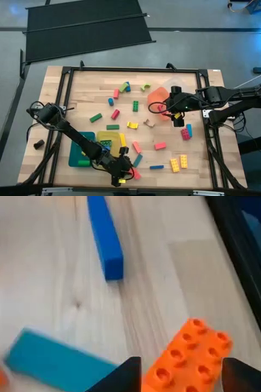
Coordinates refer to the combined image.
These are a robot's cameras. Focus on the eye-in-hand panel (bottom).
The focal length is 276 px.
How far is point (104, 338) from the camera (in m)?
0.183
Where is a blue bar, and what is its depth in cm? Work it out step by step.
Pixel: (105, 235)
Edge pixels: (94, 238), (117, 232)
Size in pixels = √((117 - 94)² + (238 - 232)²) = 24 px
True size ≈ 1.6 cm
Distance from the camera = focal length · true size / size in pixels = 276 · 1.6 / 24 = 18.4 cm
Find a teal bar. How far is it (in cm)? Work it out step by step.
Pixel: (58, 362)
Edge pixels: (51, 386), (67, 345)
Size in pixels = √((67 - 51)² + (386 - 345)²) = 44 px
True size ≈ 2.4 cm
Distance from the camera = focal length · true size / size in pixels = 276 · 2.4 / 44 = 15.1 cm
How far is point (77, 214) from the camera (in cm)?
23.9
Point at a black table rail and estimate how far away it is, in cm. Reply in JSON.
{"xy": [240, 243], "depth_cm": 23.2}
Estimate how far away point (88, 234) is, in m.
0.228
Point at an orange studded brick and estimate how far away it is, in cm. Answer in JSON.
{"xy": [189, 366], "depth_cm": 14.2}
